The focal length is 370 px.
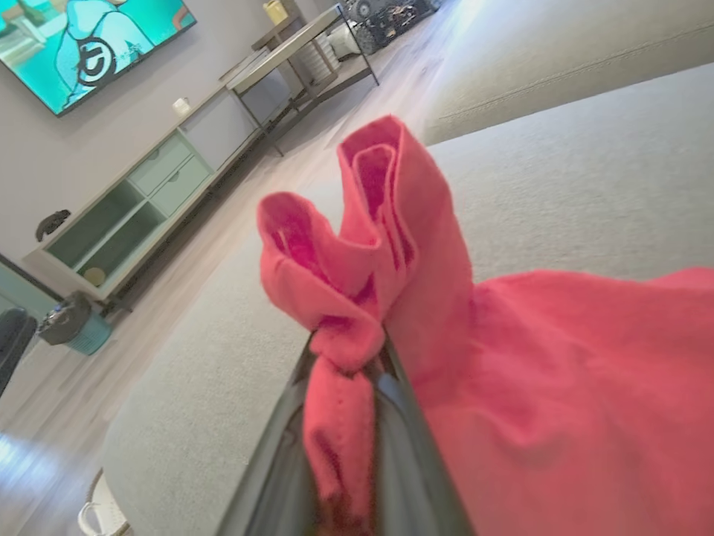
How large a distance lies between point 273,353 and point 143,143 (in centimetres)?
249.3

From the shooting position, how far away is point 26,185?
184.0 centimetres

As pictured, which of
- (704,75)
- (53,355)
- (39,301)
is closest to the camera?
(704,75)

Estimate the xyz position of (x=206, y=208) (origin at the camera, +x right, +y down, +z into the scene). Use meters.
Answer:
(-1.033, -0.409, 2.508)

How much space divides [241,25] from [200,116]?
1.095m

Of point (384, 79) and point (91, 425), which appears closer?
point (91, 425)

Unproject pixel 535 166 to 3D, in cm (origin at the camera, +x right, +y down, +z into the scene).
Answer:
(13.7, -7.7, 29.1)

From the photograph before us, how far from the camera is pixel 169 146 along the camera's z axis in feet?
6.808

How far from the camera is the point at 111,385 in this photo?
145.7 centimetres

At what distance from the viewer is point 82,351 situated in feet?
5.974

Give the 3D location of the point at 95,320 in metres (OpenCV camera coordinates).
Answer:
(-1.362, 0.271, 1.824)

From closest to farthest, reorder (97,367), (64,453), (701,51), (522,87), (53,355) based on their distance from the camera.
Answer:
(701,51), (522,87), (64,453), (97,367), (53,355)

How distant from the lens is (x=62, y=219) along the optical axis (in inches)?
70.66

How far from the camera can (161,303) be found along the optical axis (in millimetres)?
1762

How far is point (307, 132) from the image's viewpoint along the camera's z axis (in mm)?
2405

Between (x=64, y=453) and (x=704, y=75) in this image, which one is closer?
(x=704, y=75)

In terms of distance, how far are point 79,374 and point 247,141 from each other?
5.625ft

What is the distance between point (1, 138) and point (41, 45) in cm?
54.2

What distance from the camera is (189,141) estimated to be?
217.1 centimetres

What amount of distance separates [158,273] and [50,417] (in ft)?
2.940

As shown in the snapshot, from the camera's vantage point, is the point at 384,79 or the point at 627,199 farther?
the point at 384,79

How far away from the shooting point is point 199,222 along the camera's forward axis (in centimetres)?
235.7

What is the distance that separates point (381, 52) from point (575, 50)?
2.729m
